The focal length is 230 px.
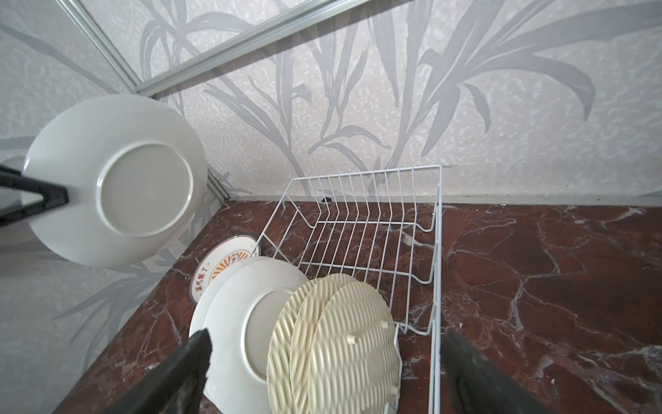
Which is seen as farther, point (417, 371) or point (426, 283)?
point (426, 283)

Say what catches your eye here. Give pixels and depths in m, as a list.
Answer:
- woven plates (344, 341): 0.255 m

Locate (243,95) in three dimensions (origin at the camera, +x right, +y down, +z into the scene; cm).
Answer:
(-19.6, -25.9, 57.2)

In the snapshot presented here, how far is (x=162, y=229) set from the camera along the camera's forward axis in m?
0.29

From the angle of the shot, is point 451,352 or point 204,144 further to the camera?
point 204,144

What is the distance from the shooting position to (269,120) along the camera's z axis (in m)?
0.59

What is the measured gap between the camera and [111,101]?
0.24m

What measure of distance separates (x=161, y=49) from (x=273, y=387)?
2.346 feet

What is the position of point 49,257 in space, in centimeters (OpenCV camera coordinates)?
(-65.2, 10.9, 55.2)

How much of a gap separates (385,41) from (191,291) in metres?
0.65

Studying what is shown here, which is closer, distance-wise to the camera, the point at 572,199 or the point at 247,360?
the point at 247,360

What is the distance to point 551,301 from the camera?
33.0 centimetres

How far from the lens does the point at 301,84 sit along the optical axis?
49.9 cm

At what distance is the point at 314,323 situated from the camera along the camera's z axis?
0.880 feet

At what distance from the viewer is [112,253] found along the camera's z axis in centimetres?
26.7

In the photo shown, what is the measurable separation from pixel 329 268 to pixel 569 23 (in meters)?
0.50

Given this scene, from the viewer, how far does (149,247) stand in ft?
0.96

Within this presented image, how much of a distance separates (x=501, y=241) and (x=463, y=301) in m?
0.13
